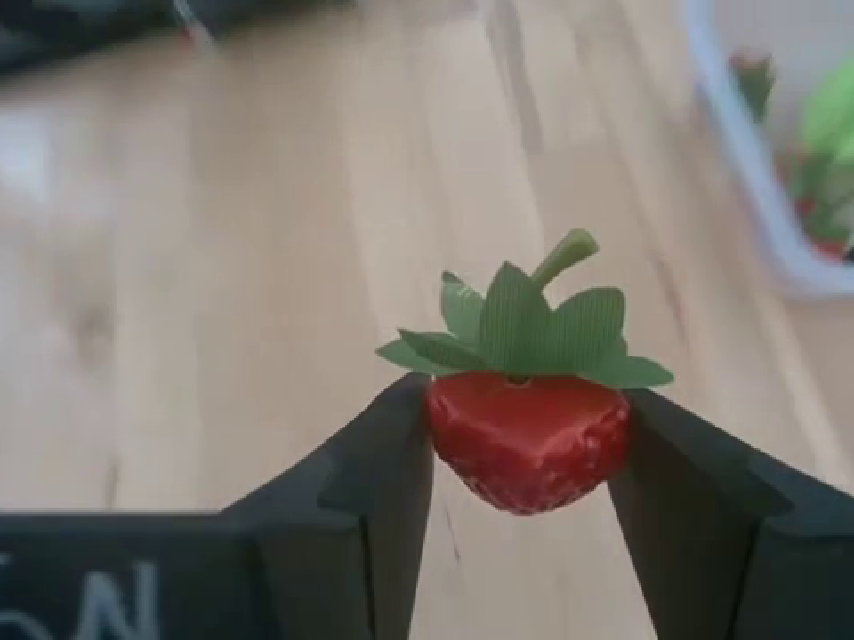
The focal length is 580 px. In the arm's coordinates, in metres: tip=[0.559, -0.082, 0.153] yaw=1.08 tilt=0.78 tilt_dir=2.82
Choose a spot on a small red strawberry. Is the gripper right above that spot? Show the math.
Small red strawberry: pixel (527, 436)
Going straight down, the gripper lands at: (513, 413)
Error right in the picture ≈ 0.003 m
Error up in the picture ≈ -0.008 m
Picture right, in the arm's axes = (cos(yaw), sin(yaw)) = (cos(1.08), sin(1.08)) = (0.471, 0.882)
Picture up, in the arm's axes = (-sin(yaw), cos(yaw)) = (-0.882, 0.471)
Move = error right · picture right + error up · picture up = 0.003 · (0.471, 0.882) + (-0.008) · (-0.882, 0.471) = (0.008, -0.001) m
New position = tip + move = (0.559, -0.082) + (0.008, -0.001) = (0.567, -0.083) m
Distance to move = √(0.008² + (-0.001)²) = 0.008 m
Lined up (within 0.02 m)? 0.008 < 0.02, so yes
